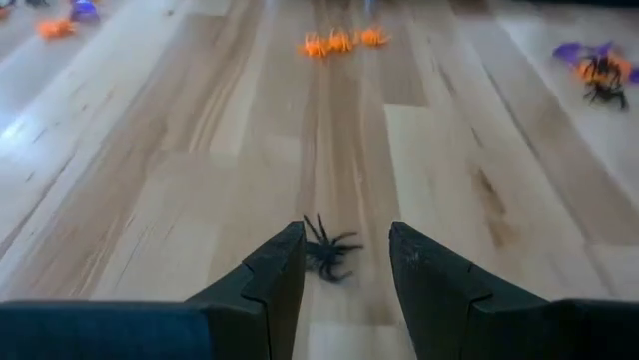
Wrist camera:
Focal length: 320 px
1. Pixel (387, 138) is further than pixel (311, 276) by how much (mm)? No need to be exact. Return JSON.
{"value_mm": 60}
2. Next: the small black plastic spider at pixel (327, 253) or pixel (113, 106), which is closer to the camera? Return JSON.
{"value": "small black plastic spider at pixel (327, 253)"}
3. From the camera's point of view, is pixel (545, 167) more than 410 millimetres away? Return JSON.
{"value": false}
